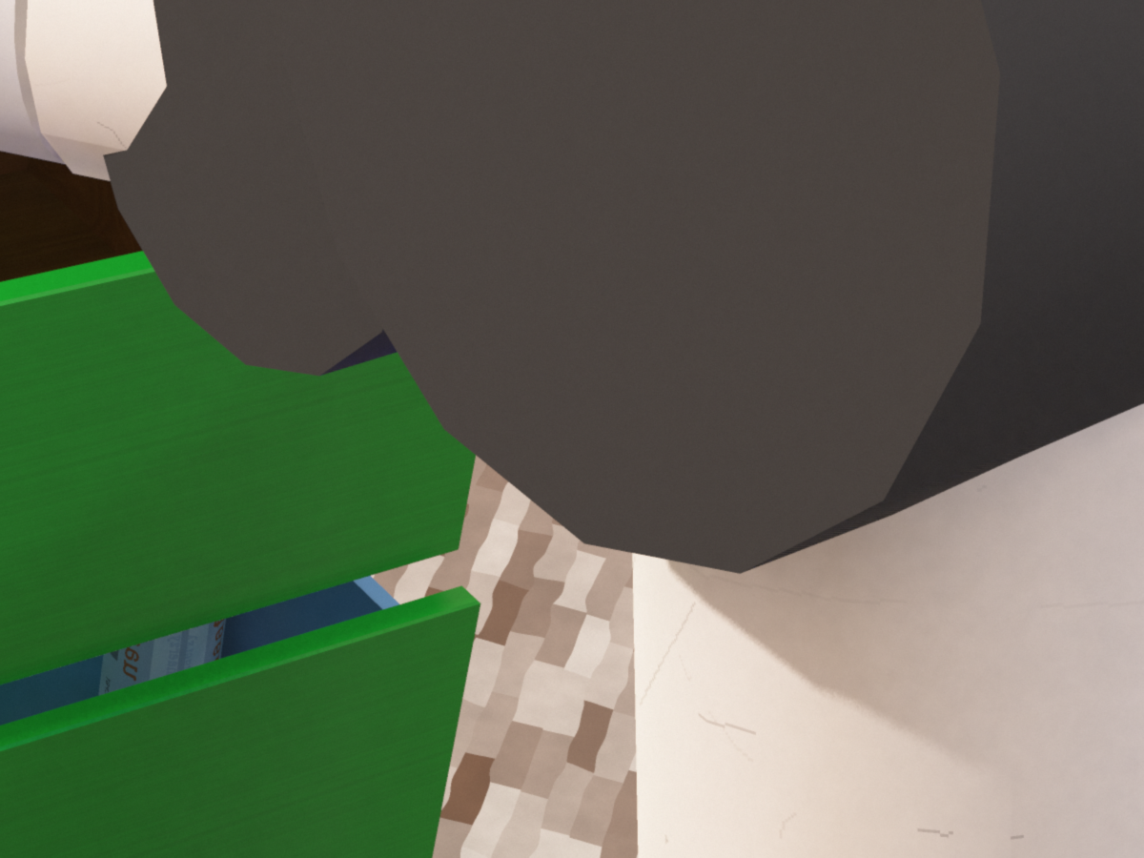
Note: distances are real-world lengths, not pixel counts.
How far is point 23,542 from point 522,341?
32.94 inches

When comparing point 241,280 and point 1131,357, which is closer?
point 1131,357

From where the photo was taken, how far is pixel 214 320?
1.997ft

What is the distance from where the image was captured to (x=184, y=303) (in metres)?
0.615

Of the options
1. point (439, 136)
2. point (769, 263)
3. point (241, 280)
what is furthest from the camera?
point (241, 280)

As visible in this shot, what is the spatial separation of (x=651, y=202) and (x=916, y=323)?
0.106 ft

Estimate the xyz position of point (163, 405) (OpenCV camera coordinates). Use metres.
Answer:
(-0.135, -0.008, 1.151)

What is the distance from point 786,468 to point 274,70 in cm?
28.7

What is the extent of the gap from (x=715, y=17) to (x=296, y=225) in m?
0.291

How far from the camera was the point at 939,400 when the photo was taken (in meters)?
0.289

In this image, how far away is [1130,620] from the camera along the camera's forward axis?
0.329 meters

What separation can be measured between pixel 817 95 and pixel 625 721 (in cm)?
178.4

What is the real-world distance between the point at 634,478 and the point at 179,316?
0.825 m

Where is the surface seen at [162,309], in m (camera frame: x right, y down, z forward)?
(-0.132, -0.039, 1.128)

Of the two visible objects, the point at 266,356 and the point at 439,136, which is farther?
the point at 266,356

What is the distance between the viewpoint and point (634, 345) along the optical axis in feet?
1.038

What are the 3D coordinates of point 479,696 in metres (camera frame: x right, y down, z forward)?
(-0.055, 0.158, 2.059)

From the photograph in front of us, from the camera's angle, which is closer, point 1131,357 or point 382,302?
point 1131,357

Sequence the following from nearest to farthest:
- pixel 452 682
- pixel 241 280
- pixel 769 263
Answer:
pixel 769 263 → pixel 241 280 → pixel 452 682

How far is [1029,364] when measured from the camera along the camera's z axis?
0.969ft

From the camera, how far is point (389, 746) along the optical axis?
4.246 feet

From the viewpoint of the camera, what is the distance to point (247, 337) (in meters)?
0.602

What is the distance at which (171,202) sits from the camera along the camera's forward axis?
610 millimetres
